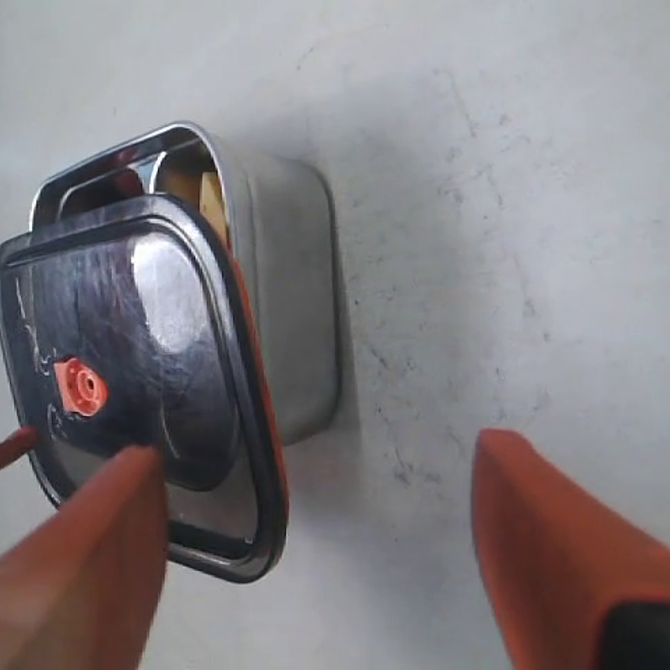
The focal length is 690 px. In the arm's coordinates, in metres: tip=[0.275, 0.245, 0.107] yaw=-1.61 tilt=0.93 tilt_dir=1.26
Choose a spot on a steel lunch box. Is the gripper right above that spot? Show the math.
Steel lunch box: pixel (289, 265)
Where the gripper would land: (658, 396)
Offset right in the picture ≈ -0.135 m
Offset up in the picture ≈ 0.028 m
Picture right, in the arm's axes = (cos(yaw), sin(yaw)) = (cos(-1.61), sin(-1.61)) = (-0.039, -0.999)
Picture up, in the arm's axes = (-sin(yaw), cos(yaw)) = (0.999, -0.039)
Move = offset right × picture right + offset up × picture up = -0.135 × (-0.039, -0.999) + 0.028 × (0.999, -0.039) = (0.033, 0.134) m
Target = tip + move = (0.275, 0.245) + (0.033, 0.134) = (0.308, 0.379) m
Distance to move = √(0.033² + 0.134²) = 0.138 m
Lined up (within 0.02 m)? 0.138 ≥ 0.02, so no
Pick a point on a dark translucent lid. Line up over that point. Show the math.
Dark translucent lid: pixel (136, 349)
Where the gripper would land: (658, 396)
Offset right in the picture ≈ -0.156 m
Offset up in the picture ≈ -0.004 m
Picture right, in the arm's axes = (cos(yaw), sin(yaw)) = (cos(-1.61), sin(-1.61)) = (-0.039, -0.999)
Picture up, in the arm's axes = (-sin(yaw), cos(yaw)) = (0.999, -0.039)
Move = offset right × picture right + offset up × picture up = -0.156 × (-0.039, -0.999) + (-0.004) × (0.999, -0.039) = (0.002, 0.156) m
Target = tip + move = (0.275, 0.245) + (0.002, 0.156) = (0.277, 0.401) m
Distance to move = √(0.002² + 0.156²) = 0.156 m
Lined up to begin with (within 0.02 m)? 0.156 ≥ 0.02, so no
